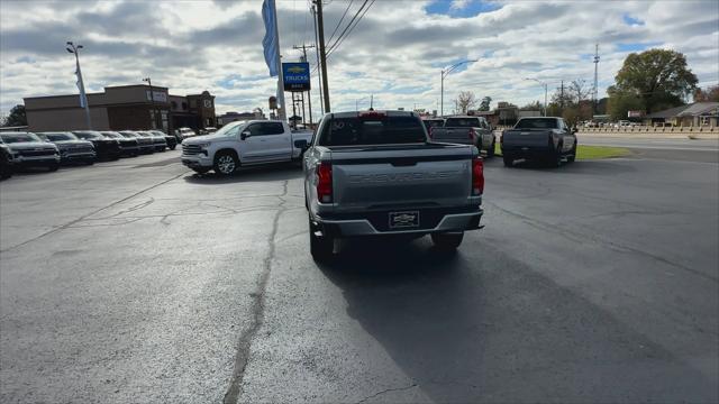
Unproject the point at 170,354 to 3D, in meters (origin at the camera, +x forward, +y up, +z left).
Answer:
(3.77, -1.23, 1.53)

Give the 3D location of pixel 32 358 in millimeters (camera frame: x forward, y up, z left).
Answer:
(3795, -1278, 2671)

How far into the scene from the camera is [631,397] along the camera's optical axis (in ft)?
10.0

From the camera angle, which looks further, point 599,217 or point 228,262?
point 599,217

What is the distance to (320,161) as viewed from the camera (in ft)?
16.1

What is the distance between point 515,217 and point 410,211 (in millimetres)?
4334

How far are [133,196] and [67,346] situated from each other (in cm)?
910

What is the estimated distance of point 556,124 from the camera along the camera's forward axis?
18.3 meters

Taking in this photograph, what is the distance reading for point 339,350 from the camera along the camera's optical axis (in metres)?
3.75

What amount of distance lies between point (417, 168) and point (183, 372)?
2965 mm

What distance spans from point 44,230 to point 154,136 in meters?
29.4

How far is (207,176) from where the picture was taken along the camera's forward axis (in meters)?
16.4

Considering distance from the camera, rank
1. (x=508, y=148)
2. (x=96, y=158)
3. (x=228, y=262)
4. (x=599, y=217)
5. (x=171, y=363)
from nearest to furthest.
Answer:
1. (x=171, y=363)
2. (x=228, y=262)
3. (x=599, y=217)
4. (x=508, y=148)
5. (x=96, y=158)

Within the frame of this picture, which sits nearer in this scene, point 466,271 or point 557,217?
point 466,271

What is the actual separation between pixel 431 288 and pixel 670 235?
459 cm

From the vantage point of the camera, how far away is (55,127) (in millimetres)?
64125

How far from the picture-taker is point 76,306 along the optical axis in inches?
190

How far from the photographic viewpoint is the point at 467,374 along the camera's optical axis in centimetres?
336

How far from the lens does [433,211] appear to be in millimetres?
5145

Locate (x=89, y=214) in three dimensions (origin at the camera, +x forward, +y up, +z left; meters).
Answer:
(9.96, -0.28, 5.78)

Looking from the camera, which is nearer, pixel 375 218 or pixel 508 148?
pixel 375 218

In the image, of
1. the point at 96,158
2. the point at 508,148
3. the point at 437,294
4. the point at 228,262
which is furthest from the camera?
the point at 96,158

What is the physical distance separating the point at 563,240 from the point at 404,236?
313 cm
